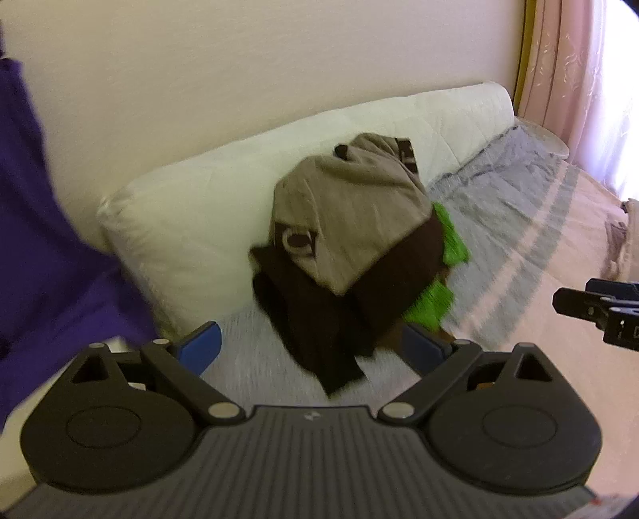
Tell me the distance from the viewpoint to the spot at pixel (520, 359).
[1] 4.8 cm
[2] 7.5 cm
[2]
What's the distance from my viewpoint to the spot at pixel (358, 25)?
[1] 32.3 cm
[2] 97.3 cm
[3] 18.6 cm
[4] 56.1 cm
[4]
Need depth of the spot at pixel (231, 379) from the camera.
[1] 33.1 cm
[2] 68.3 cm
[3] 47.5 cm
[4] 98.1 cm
[3]
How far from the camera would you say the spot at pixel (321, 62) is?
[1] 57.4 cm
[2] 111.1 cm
[1]
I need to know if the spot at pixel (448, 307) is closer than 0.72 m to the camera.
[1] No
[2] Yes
[2]
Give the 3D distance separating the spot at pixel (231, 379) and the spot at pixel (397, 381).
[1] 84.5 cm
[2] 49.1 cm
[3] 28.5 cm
[3]
